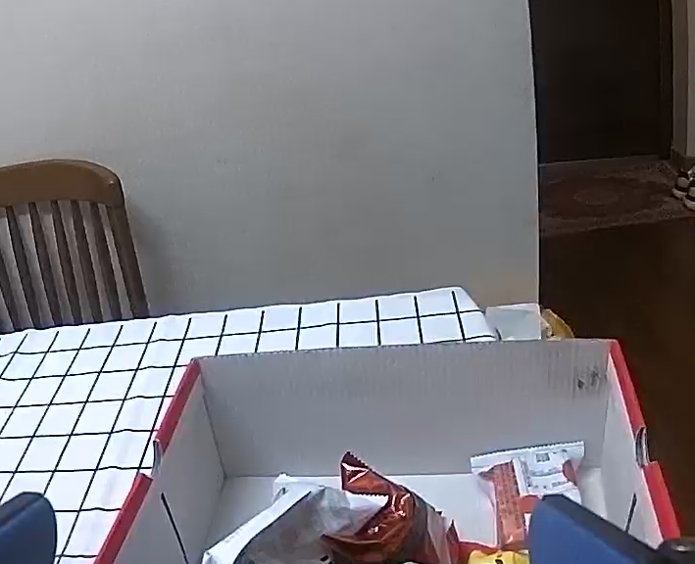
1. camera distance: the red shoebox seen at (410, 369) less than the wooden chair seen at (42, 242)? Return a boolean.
True
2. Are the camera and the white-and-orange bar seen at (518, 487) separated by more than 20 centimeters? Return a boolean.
True
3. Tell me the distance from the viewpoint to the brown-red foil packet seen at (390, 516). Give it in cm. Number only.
38.9
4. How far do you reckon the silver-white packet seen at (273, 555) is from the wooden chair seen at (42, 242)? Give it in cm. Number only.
118.4
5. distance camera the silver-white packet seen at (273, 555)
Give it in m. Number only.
0.354
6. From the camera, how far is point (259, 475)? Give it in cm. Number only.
51.1
